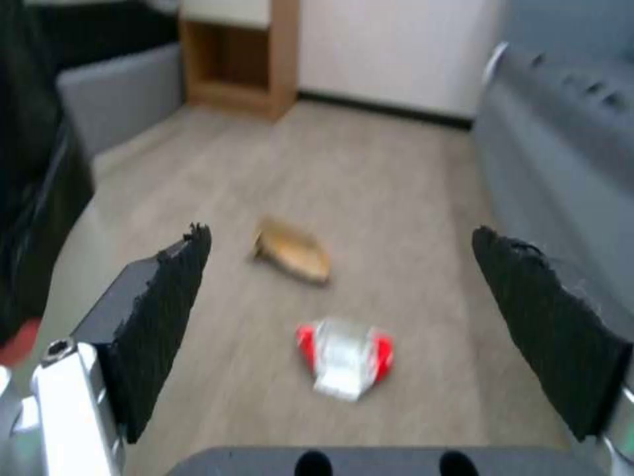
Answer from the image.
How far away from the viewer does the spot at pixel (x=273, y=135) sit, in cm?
122.2 cm
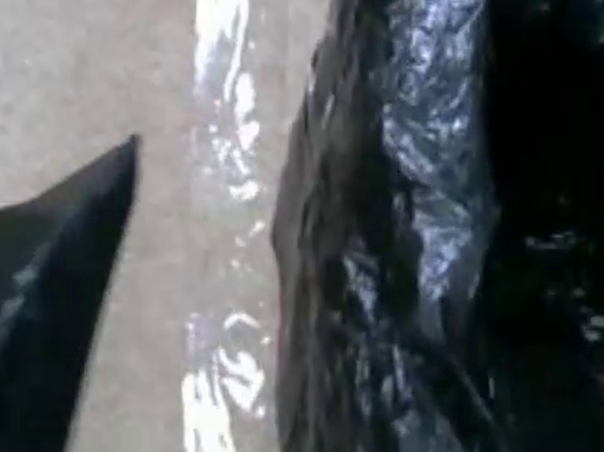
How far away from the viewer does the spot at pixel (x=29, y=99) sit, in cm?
39.8 cm
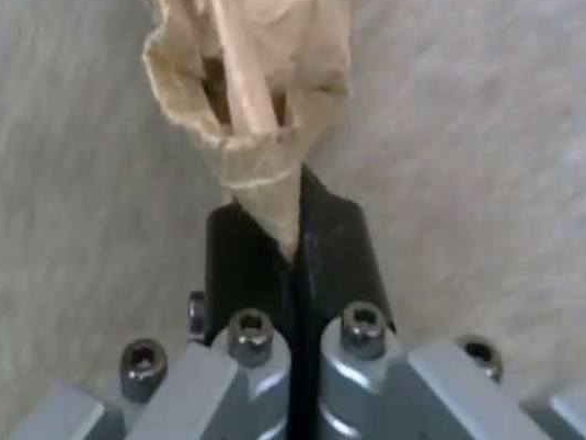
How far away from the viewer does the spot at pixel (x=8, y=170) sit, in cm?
16.9 cm
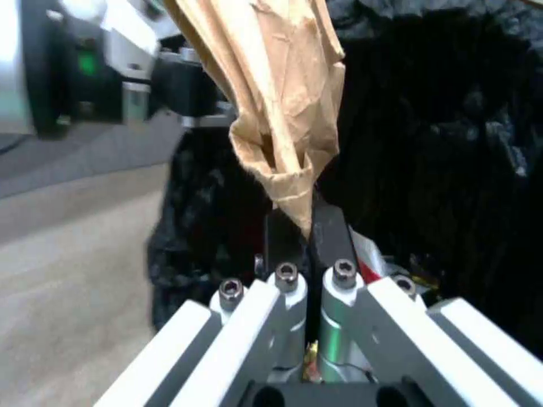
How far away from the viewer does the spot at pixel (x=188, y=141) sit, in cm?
21.5 cm
